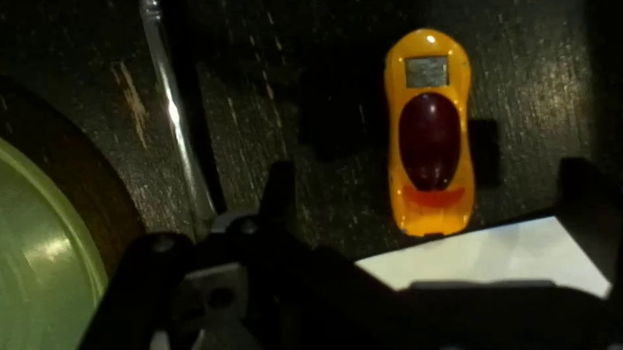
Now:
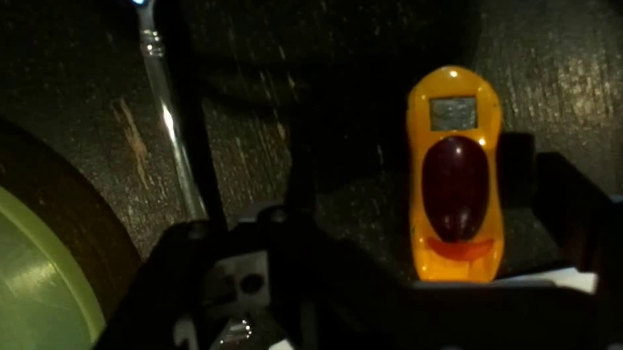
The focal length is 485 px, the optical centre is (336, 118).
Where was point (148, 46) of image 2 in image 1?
[146, 11]
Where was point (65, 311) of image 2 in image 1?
[68, 263]
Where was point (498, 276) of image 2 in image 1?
[471, 225]
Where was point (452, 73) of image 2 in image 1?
[427, 36]
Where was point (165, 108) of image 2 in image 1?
[162, 71]
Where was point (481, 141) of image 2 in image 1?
[453, 98]
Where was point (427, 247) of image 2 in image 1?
[404, 197]
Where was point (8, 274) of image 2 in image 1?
[15, 228]
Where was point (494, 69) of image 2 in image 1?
[465, 32]
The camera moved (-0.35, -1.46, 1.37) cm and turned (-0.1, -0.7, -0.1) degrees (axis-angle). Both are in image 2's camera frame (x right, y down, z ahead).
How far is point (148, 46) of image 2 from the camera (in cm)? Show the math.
In image 1: (146, 11)
Lens distortion: small
Corrected for the turn = (146, 11) rotated by (0.1, 0.7, 0.1) degrees = (153, 10)
Parallax in y = 10 - 46 = -36 px
Pixels from centre = 10 - 118 = -108 px
Depth = (focal length × move down - pixels from centre × move ahead) / parallax = (485 × (-1.46) - (-108) × 1.37) / (-36) = (-708.1 - (-147.96)) / (-36) = -560.14 / (-36) = 15.6 cm
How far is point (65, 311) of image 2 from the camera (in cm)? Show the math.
In image 1: (68, 263)
Lens distortion: small
Corrected for the turn = (68, 263) rotated by (0.1, 0.7, 0.1) degrees = (76, 261)
Parallax in y = 261 - 311 = -50 px
Pixels from centre = 261 - 118 = 143 px
Depth = (focal length × move down - pixels from centre × move ahead) / parallax = (485 × (-1.46) - 143 × 1.37) / (-50) = (-708.1 - 195.91) / (-50) = -904.01 / (-50) = 18.1 cm
